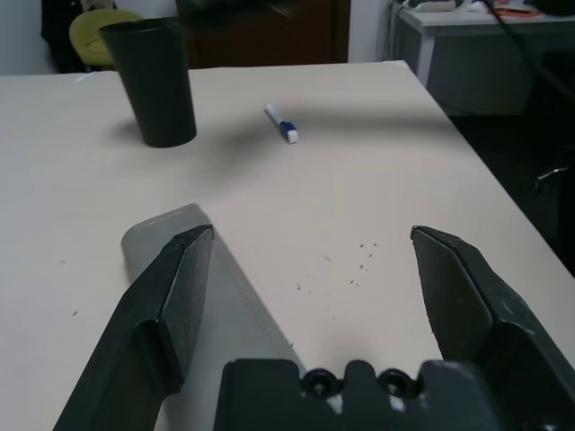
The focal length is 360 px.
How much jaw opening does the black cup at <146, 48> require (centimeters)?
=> 7.1 centimeters
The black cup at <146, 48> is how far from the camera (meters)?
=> 0.356 meters
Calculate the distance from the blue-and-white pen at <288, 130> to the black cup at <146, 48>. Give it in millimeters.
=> 167 millimeters
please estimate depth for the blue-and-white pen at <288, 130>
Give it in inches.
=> 15.6 inches
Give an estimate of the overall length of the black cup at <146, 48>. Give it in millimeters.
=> 150 millimeters
